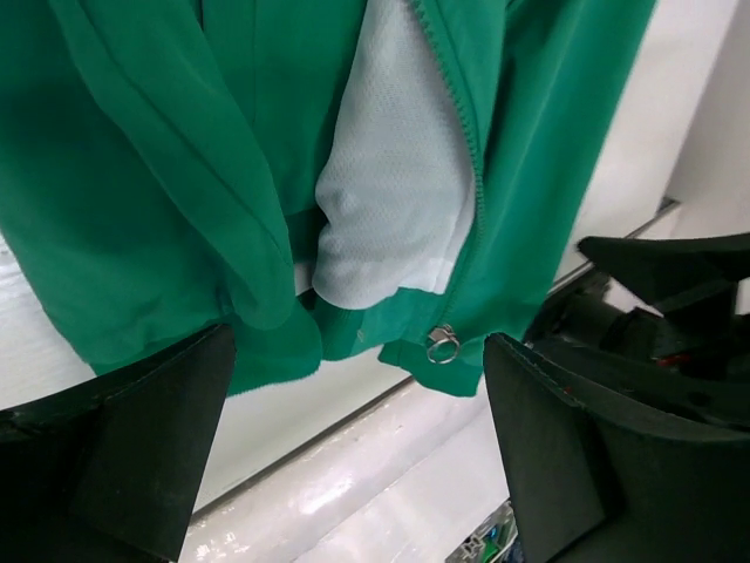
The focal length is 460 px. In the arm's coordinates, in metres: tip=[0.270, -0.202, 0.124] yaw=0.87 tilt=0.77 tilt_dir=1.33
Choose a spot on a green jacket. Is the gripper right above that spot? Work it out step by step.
Green jacket: pixel (159, 228)
Going straight down, the gripper lands at: (293, 288)
Gap right in the image ≈ -0.034 m
Gap up in the image ≈ 0.023 m
Image right, in the arm's axes = (cos(yaw), sin(yaw)) = (cos(0.87), sin(0.87)) = (0.645, 0.764)
Image up, in the arm's axes = (-sin(yaw), cos(yaw)) = (-0.764, 0.645)
Move = gap right × image right + gap up × image up = -0.034 × (0.645, 0.764) + 0.023 × (-0.764, 0.645) = (-0.040, -0.011) m
Target = tip + move = (0.270, -0.202) + (-0.040, -0.011) = (0.230, -0.213) m
Distance to move = √((-0.040)² + (-0.011)²) = 0.041 m
Lined up (within 0.02 m)? 0.041 ≥ 0.02, so no
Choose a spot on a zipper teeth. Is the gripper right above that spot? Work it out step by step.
Zipper teeth: pixel (470, 135)
Going straight down, the gripper lands at: (293, 288)
Gap right in the image ≈ 0.086 m
Gap up in the image ≈ 0.044 m
Image right, in the arm's axes = (cos(yaw), sin(yaw)) = (cos(0.87), sin(0.87)) = (0.645, 0.764)
Image up, in the arm's axes = (-sin(yaw), cos(yaw)) = (-0.764, 0.645)
Move = gap right × image right + gap up × image up = 0.086 × (0.645, 0.764) + 0.044 × (-0.764, 0.645) = (0.022, 0.094) m
Target = tip + move = (0.270, -0.202) + (0.022, 0.094) = (0.292, -0.108) m
Distance to move = √(0.022² + 0.094²) = 0.097 m
Lined up (within 0.02 m)? 0.097 ≥ 0.02, so no
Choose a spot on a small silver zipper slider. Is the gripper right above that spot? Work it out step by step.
Small silver zipper slider: pixel (443, 337)
Going straight down, the gripper lands at: (293, 288)
Gap right in the image ≈ 0.103 m
Gap up in the image ≈ -0.083 m
Image right, in the arm's axes = (cos(yaw), sin(yaw)) = (cos(0.87), sin(0.87)) = (0.645, 0.764)
Image up, in the arm's axes = (-sin(yaw), cos(yaw)) = (-0.764, 0.645)
Move = gap right × image right + gap up × image up = 0.103 × (0.645, 0.764) + (-0.083) × (-0.764, 0.645) = (0.130, 0.025) m
Target = tip + move = (0.270, -0.202) + (0.130, 0.025) = (0.400, -0.177) m
Distance to move = √(0.130² + 0.025²) = 0.132 m
Lined up (within 0.02 m)? 0.132 ≥ 0.02, so no
